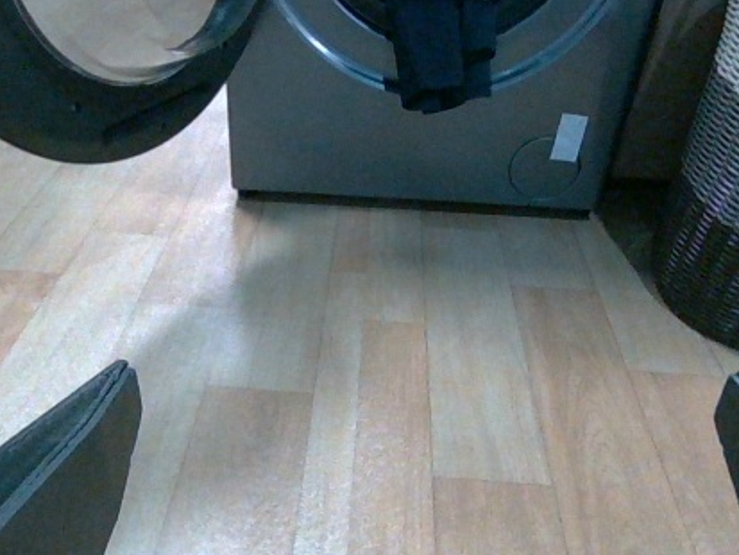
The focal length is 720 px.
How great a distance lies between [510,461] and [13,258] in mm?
745

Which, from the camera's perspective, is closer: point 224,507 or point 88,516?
point 88,516

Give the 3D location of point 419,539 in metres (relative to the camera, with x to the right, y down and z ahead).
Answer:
(0.049, 0.256, 0.704)

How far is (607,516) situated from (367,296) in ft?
1.399

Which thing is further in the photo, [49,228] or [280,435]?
[49,228]

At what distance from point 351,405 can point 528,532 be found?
0.800 ft

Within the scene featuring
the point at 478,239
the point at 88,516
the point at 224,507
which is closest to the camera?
the point at 88,516

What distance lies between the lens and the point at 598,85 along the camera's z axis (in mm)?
1053

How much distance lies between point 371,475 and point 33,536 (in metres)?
0.717

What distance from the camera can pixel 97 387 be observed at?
0.092 metres

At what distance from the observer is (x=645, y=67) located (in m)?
1.036

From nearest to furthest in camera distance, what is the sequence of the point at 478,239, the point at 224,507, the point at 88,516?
the point at 88,516
the point at 224,507
the point at 478,239

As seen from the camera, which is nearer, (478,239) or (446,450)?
(446,450)

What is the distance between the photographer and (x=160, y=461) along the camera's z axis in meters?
0.758

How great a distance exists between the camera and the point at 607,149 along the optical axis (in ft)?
3.691

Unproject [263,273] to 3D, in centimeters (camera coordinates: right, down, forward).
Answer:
(-15.4, -0.7, 103.5)

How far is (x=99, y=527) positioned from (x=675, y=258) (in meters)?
1.049

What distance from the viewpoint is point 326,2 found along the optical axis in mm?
954

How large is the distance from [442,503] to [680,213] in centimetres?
55.2

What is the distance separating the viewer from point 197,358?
0.887 metres

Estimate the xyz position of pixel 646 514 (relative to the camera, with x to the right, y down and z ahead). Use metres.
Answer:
(0.287, 0.245, 0.749)

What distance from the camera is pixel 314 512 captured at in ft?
2.369

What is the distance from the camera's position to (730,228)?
3.020 ft
